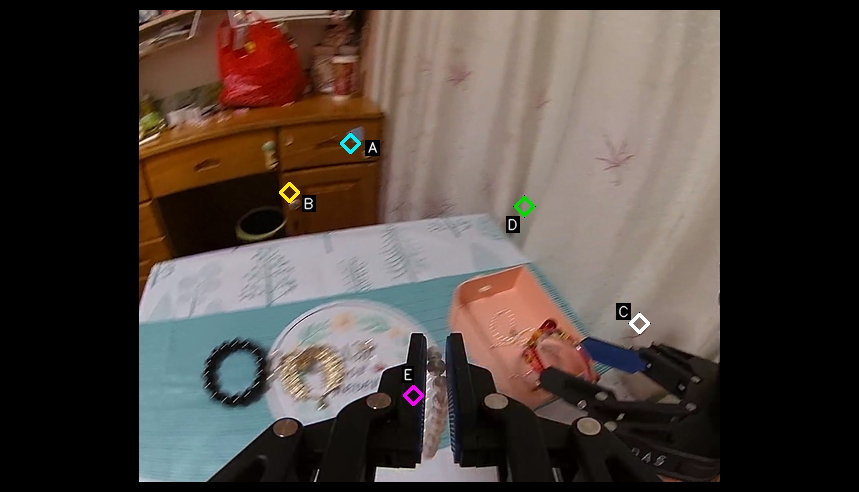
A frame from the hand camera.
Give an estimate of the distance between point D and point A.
That's roughly 62.0 cm.
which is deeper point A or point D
The more distant is point A.
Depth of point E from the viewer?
Estimated at 7.8 cm.
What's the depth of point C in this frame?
I'd say 33.6 cm.
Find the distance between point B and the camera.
Looks like 92.9 cm.
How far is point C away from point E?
Roughly 40.1 cm in a straight line.
